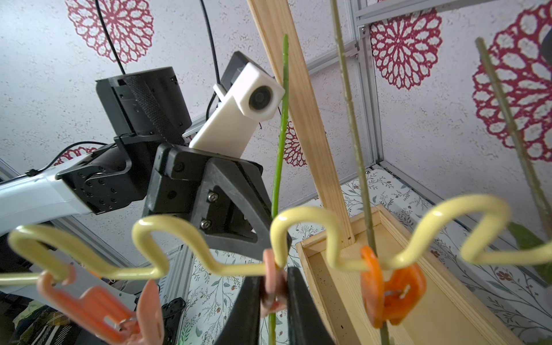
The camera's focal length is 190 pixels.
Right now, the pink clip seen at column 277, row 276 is 0.019 m from the gripper tips.
